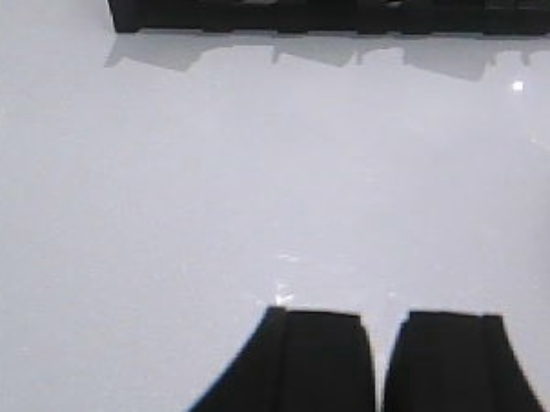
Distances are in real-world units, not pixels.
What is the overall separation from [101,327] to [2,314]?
5.6 cm

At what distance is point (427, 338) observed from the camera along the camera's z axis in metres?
0.111

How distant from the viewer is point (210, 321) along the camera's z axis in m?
0.489

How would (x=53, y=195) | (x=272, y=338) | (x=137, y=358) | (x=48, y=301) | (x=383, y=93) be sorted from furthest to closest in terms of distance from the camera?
(x=383, y=93) > (x=53, y=195) > (x=48, y=301) > (x=137, y=358) > (x=272, y=338)

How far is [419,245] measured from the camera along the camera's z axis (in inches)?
20.14

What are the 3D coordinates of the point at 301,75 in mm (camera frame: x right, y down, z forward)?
(19, -94, 640)

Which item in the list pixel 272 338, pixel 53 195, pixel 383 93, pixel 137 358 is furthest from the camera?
pixel 383 93

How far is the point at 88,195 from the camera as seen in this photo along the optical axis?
0.570 m

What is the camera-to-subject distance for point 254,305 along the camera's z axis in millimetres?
494

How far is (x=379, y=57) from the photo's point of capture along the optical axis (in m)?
0.649

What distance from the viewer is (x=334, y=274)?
1.649 feet

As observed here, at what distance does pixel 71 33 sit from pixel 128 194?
19.3 cm

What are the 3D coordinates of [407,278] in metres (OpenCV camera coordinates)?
(0.073, 0.040, 0.495)

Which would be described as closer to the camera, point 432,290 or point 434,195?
point 432,290

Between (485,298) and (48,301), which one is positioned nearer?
(485,298)

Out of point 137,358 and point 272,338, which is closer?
point 272,338

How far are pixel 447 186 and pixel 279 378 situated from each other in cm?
45.8

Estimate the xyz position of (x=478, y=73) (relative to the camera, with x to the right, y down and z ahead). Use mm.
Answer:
(145, -94, 625)

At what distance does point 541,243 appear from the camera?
0.504m

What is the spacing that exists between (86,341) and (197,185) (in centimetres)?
12.5

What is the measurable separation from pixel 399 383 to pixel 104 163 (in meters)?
0.506

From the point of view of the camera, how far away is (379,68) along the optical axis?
640 millimetres

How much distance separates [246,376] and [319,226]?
43.0 centimetres
